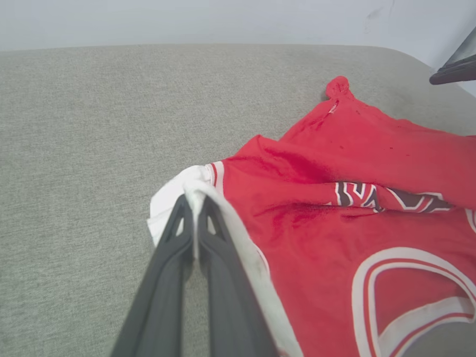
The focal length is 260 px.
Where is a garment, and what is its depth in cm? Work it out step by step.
Location: (363, 196)
Endpoints: (307, 115), (436, 325)
Span in the image = sqrt((436 - 307)^2 + (325 - 115)^2) = 246 px
True span ≈ 22.9 cm
Depth = focal length * true span / span in the image = 260 * 22.9 / 246 = 24.2 cm
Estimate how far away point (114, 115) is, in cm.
27.5
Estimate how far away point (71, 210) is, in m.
0.203
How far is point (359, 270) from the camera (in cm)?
20.6
